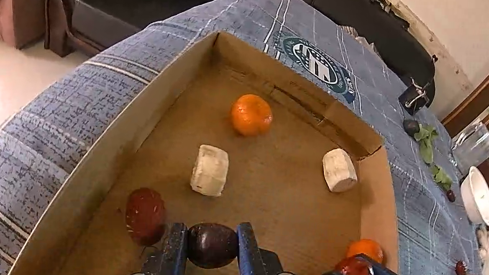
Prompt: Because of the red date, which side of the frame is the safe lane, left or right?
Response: Right

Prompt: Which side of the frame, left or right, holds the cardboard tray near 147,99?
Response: Left

